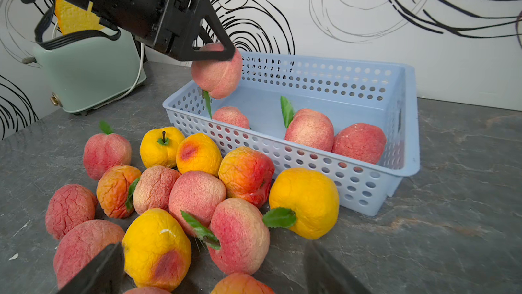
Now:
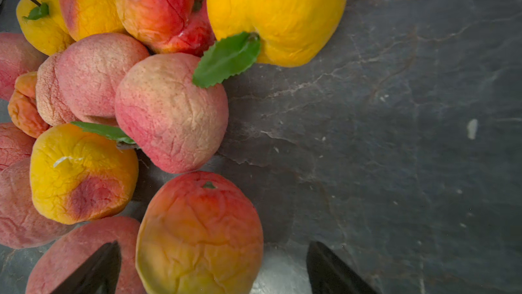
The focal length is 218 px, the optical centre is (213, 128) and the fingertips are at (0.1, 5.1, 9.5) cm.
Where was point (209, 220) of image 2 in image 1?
out of view
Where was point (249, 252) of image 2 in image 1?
out of view
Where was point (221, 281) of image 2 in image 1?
out of view
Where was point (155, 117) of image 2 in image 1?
[245, 229]
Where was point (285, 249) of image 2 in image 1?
out of view
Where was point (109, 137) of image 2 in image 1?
[197, 230]
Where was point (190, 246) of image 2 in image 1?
out of view
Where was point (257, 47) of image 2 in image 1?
[294, 219]
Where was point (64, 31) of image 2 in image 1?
[168, 156]
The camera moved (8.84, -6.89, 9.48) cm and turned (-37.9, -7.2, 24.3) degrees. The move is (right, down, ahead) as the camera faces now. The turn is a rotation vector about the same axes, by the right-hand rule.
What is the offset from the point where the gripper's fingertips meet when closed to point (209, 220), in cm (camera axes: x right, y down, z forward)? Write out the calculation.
In image 1: out of view, so can't triangulate
Depth ≈ 9.4 cm
Right of the camera ≈ -0.2 cm
Down from the camera ≈ 3.7 cm
Offset = (right, down, depth) - fingertips = (-0.2, 3.7, 9.4) - (0.1, 5.1, 9.5) = (-0.3, -1.4, -0.1) cm
Would closing now pinch that exact spot? maybe
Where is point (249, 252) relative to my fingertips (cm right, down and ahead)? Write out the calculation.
In image 1: out of view, so can't triangulate
Depth ≈ 9.7 cm
Right of the camera ≈ 1.6 cm
Down from the camera ≈ 5.2 cm
Offset = (right, down, depth) - fingertips = (1.6, 5.2, 9.7) - (0.1, 5.1, 9.5) = (1.5, 0.1, 0.2) cm
Would closing now pinch that exact spot? yes
